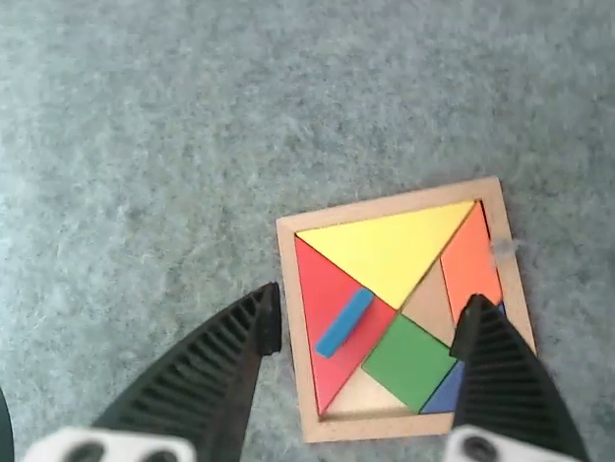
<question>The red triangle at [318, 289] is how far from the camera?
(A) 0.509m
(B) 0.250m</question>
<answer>B</answer>
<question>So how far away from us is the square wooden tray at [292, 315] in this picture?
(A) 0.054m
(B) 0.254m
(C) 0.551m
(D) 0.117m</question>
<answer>B</answer>
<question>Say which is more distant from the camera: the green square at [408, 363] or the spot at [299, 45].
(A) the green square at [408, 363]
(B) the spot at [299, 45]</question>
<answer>B</answer>
